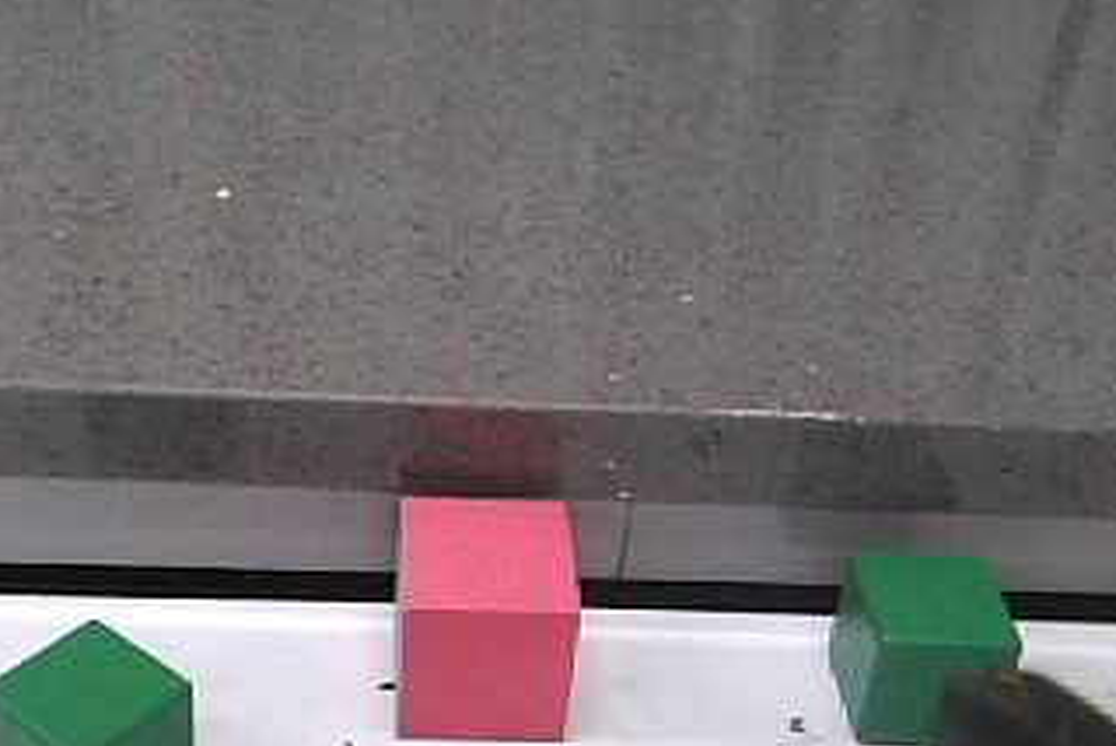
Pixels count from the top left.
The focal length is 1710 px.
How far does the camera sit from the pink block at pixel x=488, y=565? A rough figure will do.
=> About 23 inches.
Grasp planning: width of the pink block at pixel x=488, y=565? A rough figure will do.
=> The pink block at pixel x=488, y=565: about 2 inches.
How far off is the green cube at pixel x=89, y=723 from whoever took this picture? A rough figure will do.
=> Close to 21 inches.
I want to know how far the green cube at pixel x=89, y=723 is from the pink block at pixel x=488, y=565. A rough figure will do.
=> Close to 6 inches.
